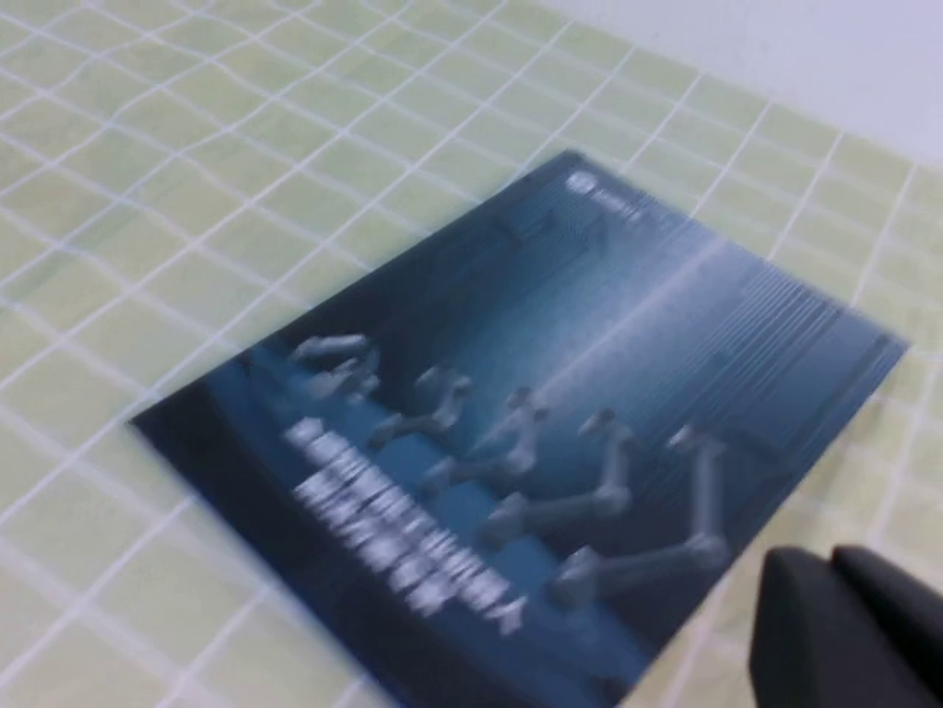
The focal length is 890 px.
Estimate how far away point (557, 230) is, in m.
0.459
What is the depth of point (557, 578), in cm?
33.5
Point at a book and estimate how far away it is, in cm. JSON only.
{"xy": [506, 456], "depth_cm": 36.7}
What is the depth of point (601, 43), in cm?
57.8
